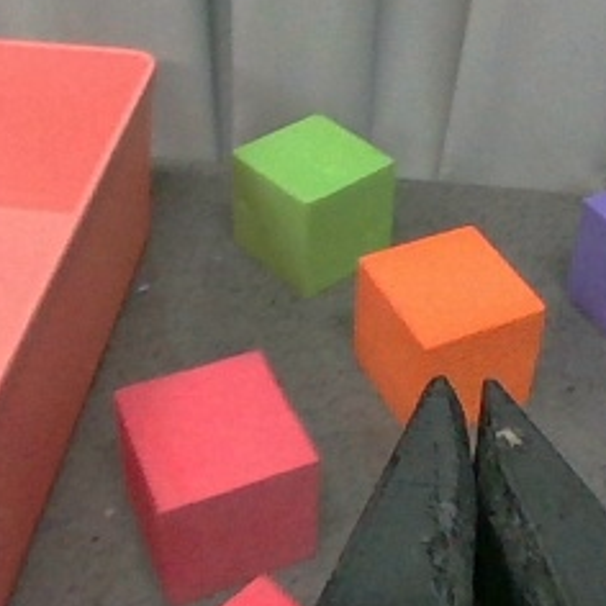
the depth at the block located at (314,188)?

It's about 50.2 cm away.

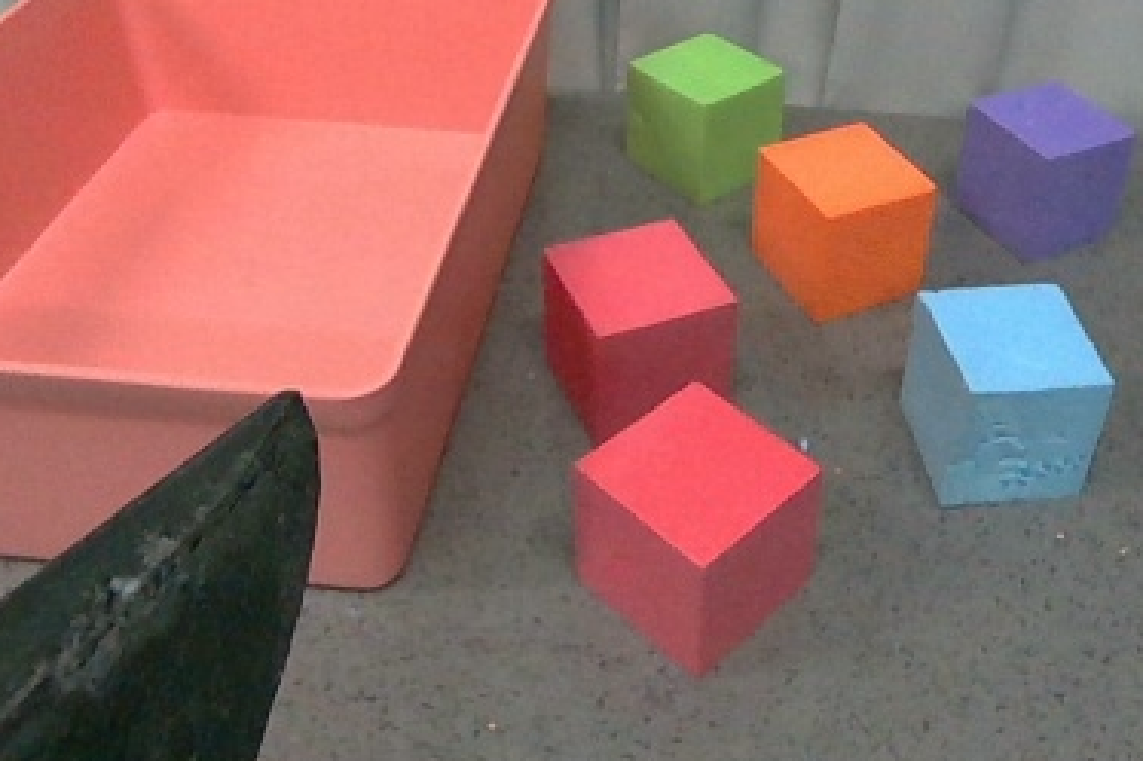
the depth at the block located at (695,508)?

It's about 38.7 cm away.

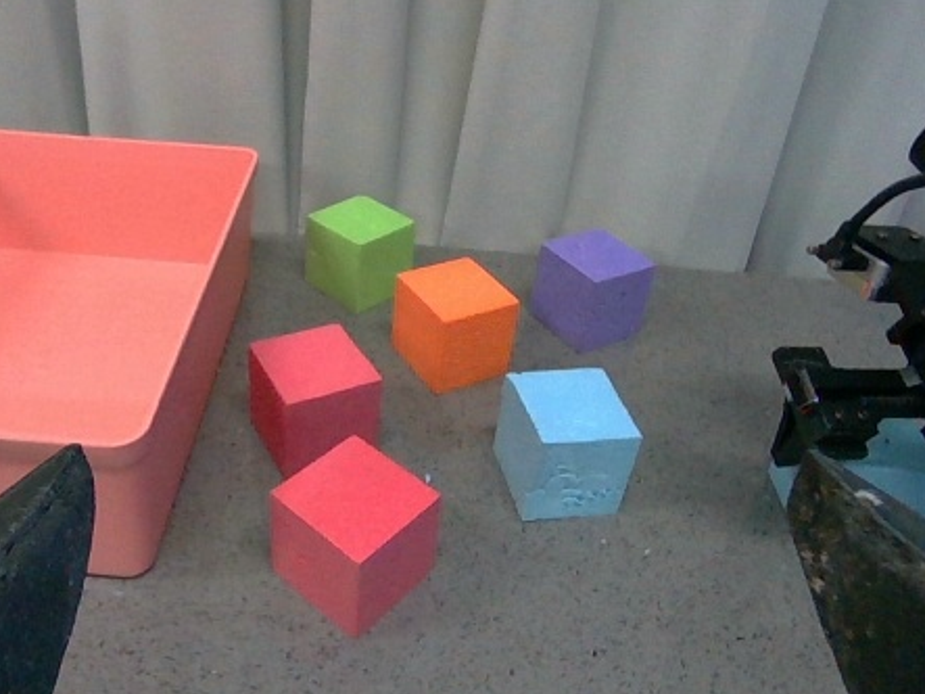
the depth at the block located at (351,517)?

It's about 38.7 cm away.

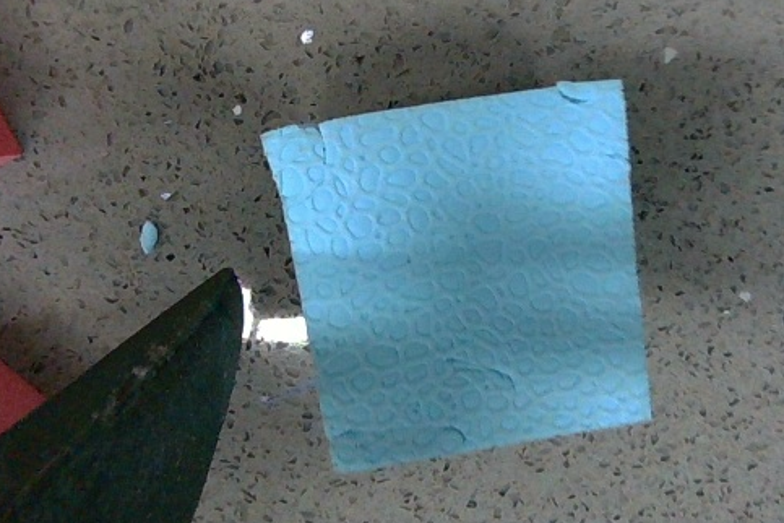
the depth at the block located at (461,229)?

It's about 10.3 cm away.

